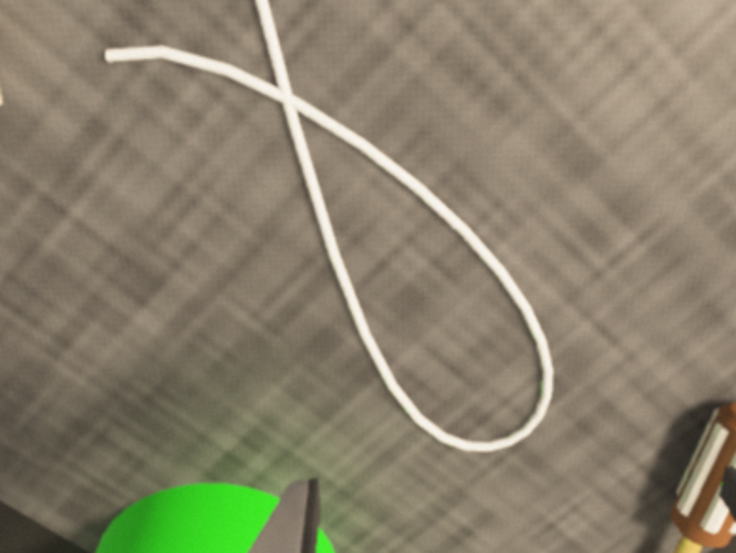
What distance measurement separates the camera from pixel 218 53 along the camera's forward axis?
19.8 centimetres

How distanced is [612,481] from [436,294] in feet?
0.341

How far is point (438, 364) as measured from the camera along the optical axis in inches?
9.57

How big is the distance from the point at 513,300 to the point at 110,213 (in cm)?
12.8

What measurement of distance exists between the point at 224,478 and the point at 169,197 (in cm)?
10.7

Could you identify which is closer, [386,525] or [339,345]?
[339,345]

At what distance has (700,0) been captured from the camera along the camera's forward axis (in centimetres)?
19.5

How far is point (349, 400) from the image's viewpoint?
0.248 meters

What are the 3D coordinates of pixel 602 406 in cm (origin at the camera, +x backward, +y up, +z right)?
(-25.2, -4.5, 8.2)

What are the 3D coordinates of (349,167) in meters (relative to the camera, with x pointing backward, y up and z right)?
(-0.213, 0.032, -0.006)

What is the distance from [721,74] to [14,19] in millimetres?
194

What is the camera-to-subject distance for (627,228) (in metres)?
0.223

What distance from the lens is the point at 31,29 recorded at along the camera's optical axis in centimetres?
19.4

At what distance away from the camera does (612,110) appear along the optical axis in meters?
0.207

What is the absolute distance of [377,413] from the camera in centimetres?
25.1
